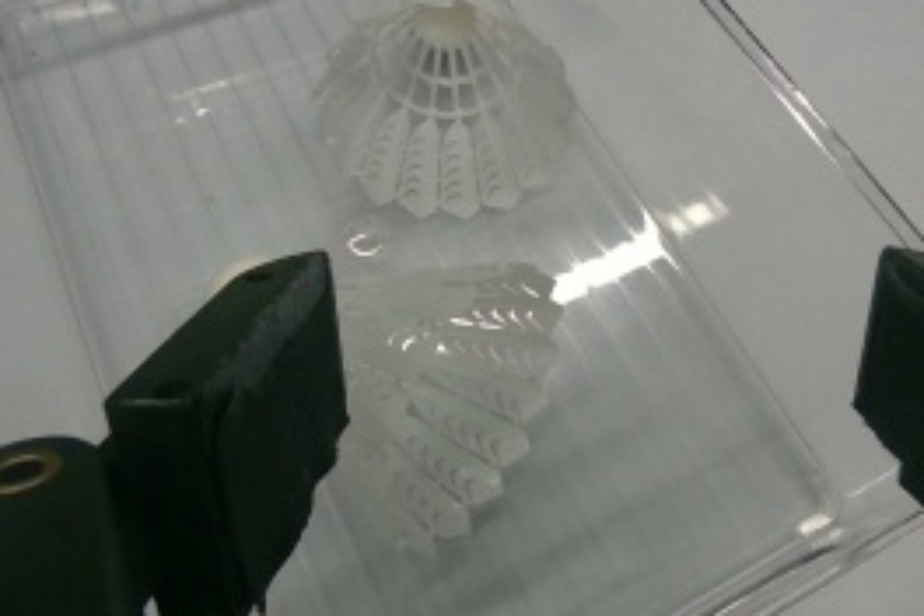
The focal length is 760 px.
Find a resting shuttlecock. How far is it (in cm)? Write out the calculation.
Location: (442, 92)
Edges: (365, 24), (528, 187)
Span in pixels = sqrt((528 - 365)^2 + (187 - 24)^2) = 231 px
True span ≈ 6.5 cm
Depth = focal length * true span / span in pixels = 760 * 6.5 / 231 = 21.4 cm
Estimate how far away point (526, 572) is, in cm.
17.7
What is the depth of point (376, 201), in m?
0.210
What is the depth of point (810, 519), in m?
0.188
